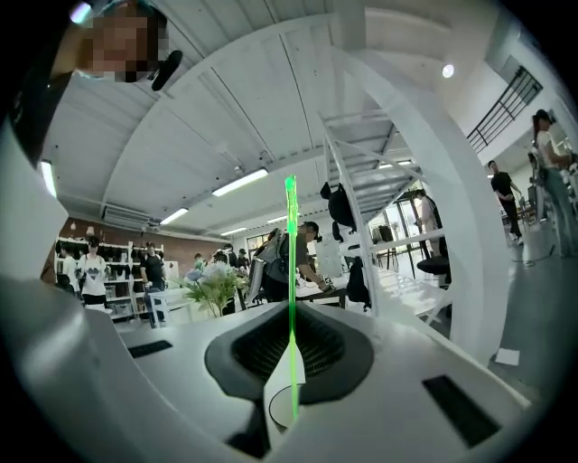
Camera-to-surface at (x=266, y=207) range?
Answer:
15 feet.
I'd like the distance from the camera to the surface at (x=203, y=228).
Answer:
17 feet.
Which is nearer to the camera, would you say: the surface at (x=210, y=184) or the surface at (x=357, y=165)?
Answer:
The surface at (x=357, y=165).
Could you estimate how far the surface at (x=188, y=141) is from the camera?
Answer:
5 feet.
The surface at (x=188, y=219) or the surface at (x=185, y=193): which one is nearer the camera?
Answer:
The surface at (x=185, y=193).
